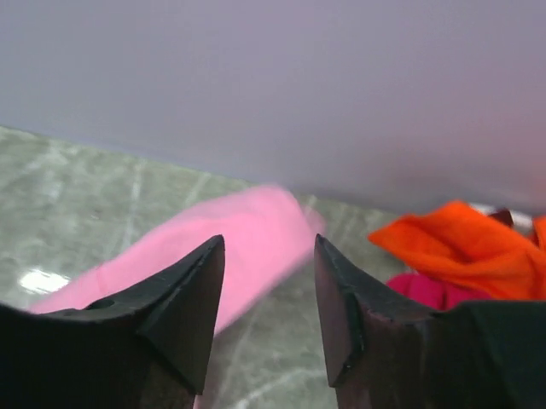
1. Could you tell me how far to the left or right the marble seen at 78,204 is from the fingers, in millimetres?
Something like 255 millimetres to the left.
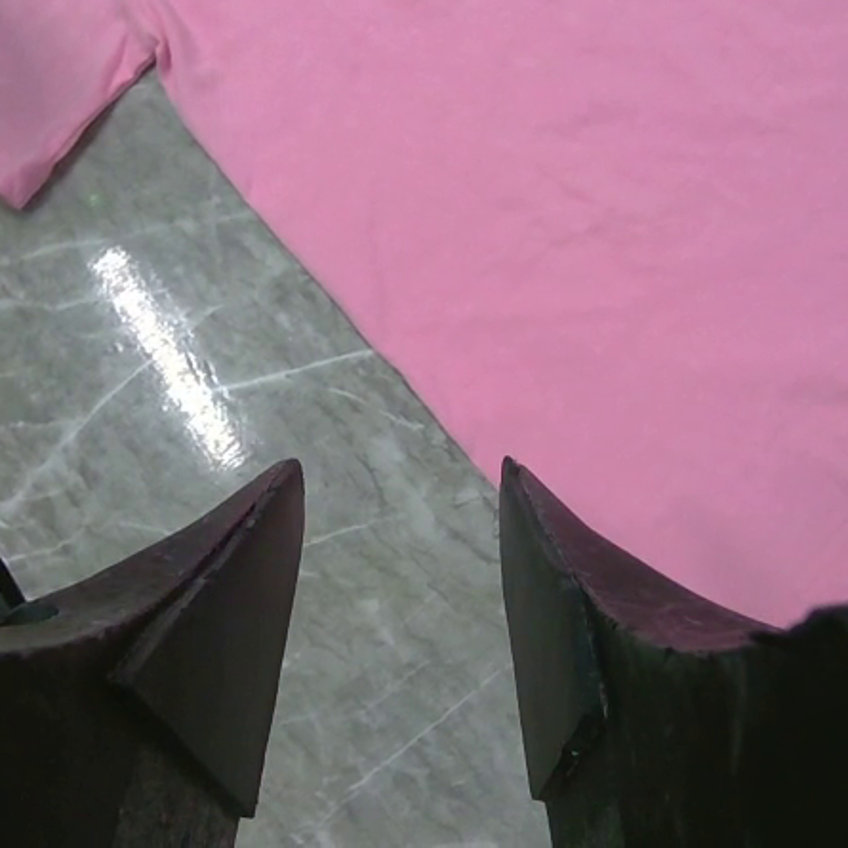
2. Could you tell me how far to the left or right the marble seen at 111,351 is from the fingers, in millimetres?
Something like 142 millimetres to the left.
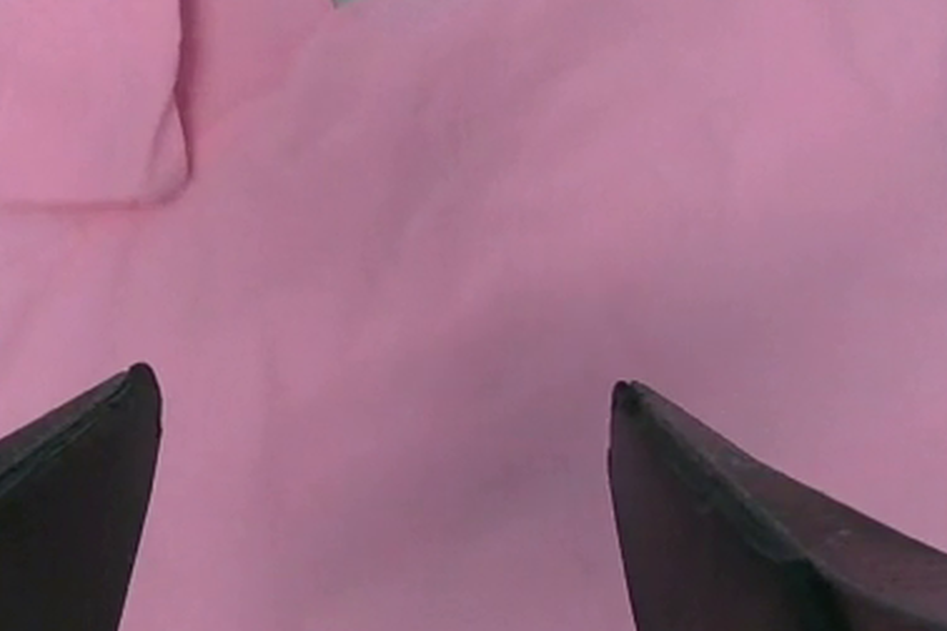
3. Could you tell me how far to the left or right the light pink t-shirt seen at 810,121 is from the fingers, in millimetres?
Something like 136 millimetres to the right.
